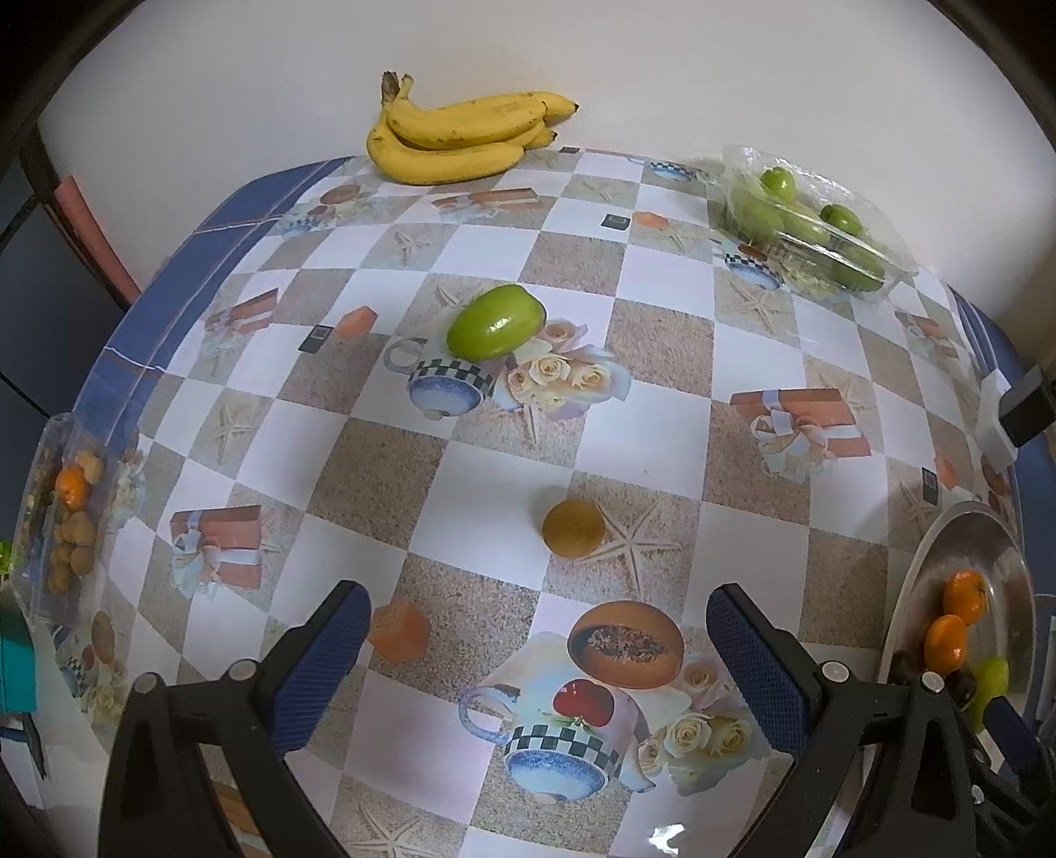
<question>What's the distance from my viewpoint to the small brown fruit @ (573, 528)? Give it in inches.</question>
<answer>6.6 in.</answer>
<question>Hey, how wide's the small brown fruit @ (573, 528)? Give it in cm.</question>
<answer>2.8 cm.</answer>
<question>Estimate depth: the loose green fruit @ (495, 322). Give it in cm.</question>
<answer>20.4 cm.</answer>
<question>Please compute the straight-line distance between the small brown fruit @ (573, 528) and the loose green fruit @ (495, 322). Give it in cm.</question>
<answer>11.4 cm.</answer>
